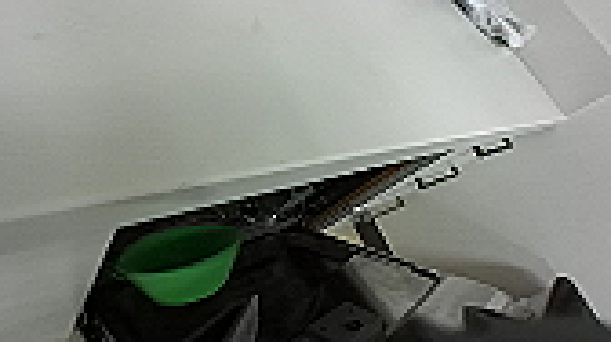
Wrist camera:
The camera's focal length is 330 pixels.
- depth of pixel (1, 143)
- 132 mm from the camera.
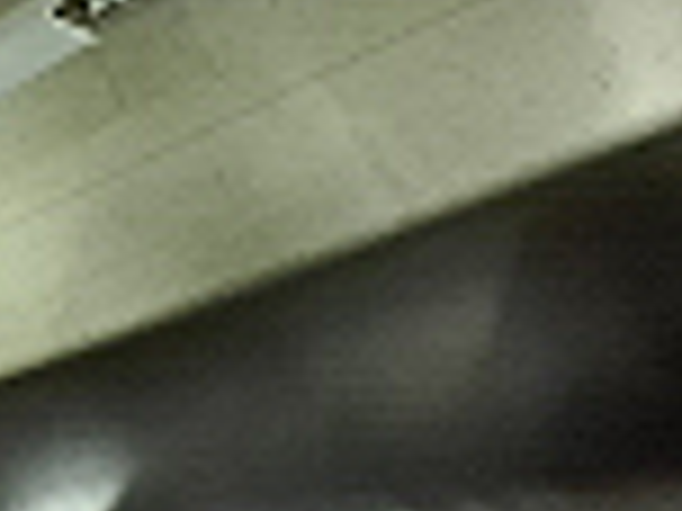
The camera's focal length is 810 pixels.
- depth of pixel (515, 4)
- 717 mm from the camera.
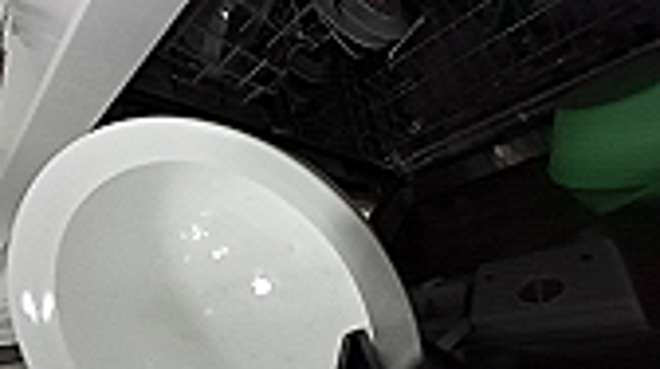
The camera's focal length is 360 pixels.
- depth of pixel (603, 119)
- 357 mm from the camera.
